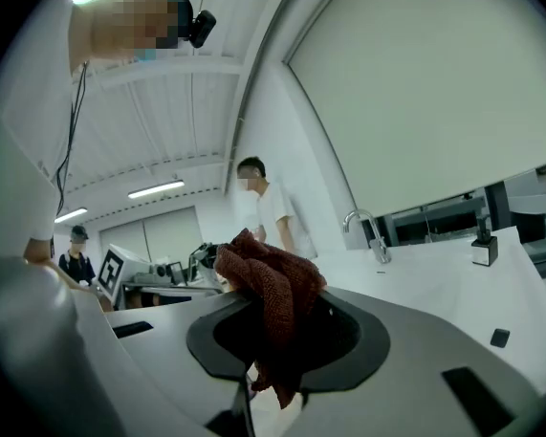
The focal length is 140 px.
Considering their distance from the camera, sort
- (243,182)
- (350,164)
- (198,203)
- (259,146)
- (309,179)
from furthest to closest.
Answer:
(198,203) > (259,146) > (243,182) > (309,179) > (350,164)

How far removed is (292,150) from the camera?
1.007 metres

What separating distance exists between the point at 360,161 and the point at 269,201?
655mm

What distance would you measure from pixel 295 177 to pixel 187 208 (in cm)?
416.1

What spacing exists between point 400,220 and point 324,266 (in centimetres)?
84.9

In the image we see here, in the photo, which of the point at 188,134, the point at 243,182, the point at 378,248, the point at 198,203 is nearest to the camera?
the point at 378,248

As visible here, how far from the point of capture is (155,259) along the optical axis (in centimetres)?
360.1

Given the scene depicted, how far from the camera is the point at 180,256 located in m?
3.858

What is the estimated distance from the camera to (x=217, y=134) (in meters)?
2.219

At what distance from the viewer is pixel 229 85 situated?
53.94 inches

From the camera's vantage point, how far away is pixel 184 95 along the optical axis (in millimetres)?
1287

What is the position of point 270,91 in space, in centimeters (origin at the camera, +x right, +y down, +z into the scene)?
(-5.1, -115.9, 106.0)

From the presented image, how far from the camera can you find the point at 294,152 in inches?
38.67

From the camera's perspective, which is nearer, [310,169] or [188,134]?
[310,169]

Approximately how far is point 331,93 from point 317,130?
0.903 feet

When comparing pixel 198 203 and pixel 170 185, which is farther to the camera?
pixel 198 203

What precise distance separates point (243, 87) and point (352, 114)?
1.356 meters

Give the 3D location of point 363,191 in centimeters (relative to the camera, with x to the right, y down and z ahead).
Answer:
(53.3, -15.7, 74.7)

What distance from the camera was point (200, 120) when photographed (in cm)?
178.1

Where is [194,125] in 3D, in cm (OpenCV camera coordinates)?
(-122.3, -139.3, 185.2)

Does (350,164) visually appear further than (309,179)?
No

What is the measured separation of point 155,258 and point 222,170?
126.98 inches

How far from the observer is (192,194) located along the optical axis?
413.8 centimetres
